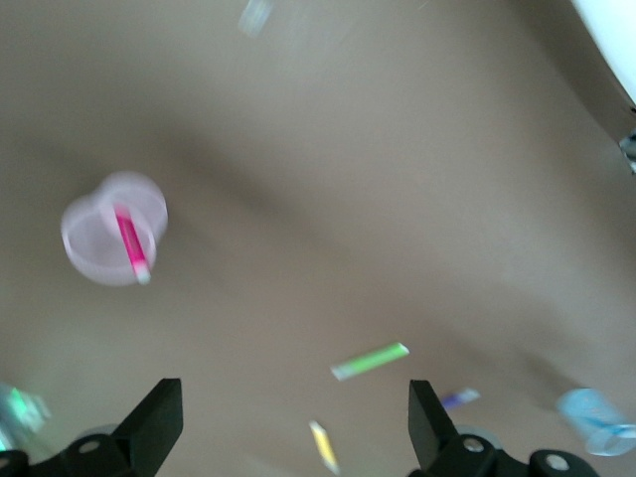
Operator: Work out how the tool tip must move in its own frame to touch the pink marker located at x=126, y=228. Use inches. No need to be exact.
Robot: left by 8 inches / up by 2 inches / forward by 11 inches
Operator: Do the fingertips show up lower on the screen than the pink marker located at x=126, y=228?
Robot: yes
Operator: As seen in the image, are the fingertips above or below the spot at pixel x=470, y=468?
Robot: above
